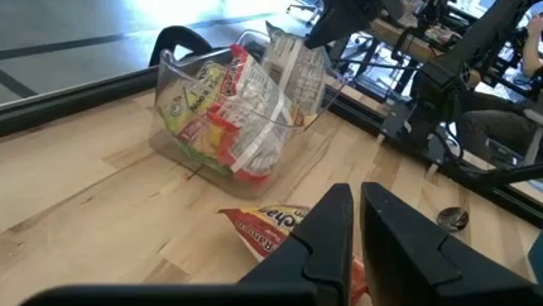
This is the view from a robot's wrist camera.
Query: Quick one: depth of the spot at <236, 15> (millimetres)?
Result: Around 4210 millimetres
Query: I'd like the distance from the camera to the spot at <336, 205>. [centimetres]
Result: Around 9.0 centimetres
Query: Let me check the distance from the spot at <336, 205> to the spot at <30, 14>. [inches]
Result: Around 119.7 inches
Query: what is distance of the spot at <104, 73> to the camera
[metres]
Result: Around 2.355 metres
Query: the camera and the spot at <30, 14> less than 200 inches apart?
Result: Yep
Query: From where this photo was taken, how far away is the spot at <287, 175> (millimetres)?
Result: Around 530 millimetres
